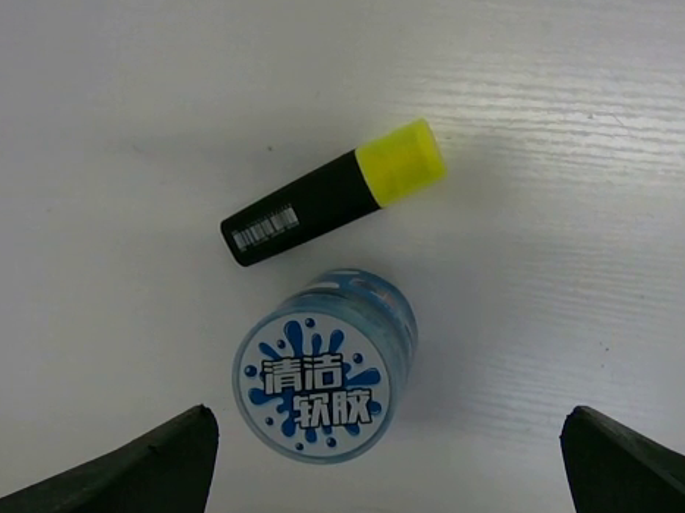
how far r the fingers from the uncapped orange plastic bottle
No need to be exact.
can't see any uncapped orange plastic bottle
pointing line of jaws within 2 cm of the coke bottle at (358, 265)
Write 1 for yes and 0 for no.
no coke bottle in view
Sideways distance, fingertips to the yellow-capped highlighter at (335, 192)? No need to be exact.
2 cm left
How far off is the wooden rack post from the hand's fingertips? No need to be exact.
no wooden rack post in view
